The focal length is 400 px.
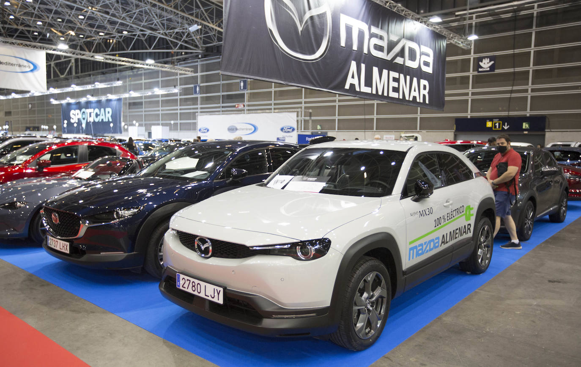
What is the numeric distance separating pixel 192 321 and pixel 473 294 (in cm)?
274

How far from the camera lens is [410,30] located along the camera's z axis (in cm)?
1035

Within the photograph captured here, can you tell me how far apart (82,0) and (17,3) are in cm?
421

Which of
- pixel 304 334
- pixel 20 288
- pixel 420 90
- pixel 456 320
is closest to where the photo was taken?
pixel 304 334

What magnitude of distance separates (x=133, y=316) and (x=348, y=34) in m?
6.93

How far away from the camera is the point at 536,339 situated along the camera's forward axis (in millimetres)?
3098

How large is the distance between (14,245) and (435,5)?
20.2 metres

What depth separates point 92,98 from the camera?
40219 mm

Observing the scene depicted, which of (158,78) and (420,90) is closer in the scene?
(420,90)

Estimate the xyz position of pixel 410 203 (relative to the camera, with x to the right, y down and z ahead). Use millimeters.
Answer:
(975, 159, 3236)

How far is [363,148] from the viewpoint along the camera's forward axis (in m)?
3.76

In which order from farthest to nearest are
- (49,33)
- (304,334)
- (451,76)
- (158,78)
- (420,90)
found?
(158,78) → (49,33) → (451,76) → (420,90) → (304,334)

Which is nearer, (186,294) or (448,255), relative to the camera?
(186,294)

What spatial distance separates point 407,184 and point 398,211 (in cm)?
34

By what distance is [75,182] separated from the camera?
5.87 m

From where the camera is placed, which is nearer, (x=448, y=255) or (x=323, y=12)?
(x=448, y=255)

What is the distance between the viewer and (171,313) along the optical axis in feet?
11.5

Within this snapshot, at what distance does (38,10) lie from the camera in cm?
2408

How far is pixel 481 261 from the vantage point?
461cm

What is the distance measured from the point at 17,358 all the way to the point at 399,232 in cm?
286

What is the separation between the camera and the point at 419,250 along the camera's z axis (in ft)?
10.8

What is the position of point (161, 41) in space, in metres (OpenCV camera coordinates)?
(-9.83, -10.86, 30.47)

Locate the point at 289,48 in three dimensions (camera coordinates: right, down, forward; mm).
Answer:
(-11, -2295, 6801)
